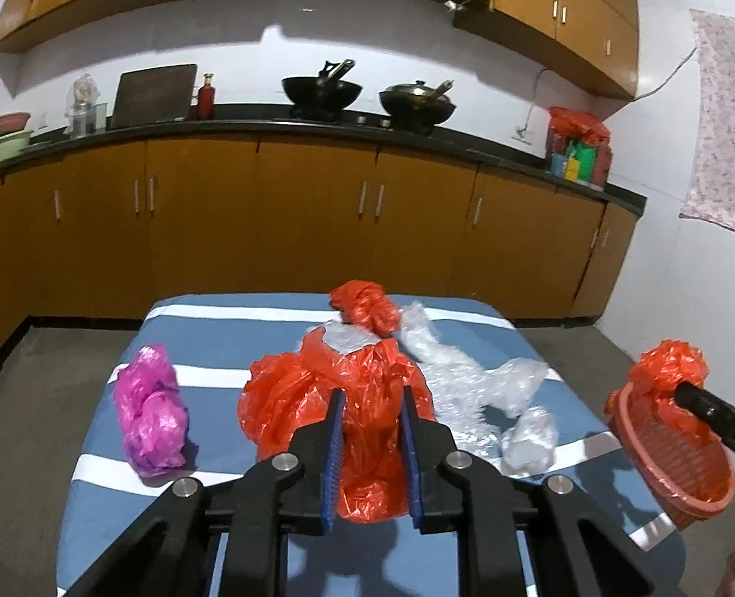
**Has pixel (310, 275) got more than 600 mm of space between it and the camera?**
yes

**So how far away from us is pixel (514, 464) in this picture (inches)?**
The depth is 9.6 in.

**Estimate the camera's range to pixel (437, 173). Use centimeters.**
Pixel (437, 173) sits about 106.8 cm away.

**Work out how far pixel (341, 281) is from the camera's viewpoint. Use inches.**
The camera is 46.6 in from pixel (341, 281).

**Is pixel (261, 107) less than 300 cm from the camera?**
yes

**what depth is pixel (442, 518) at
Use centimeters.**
It's 5.9 cm away.

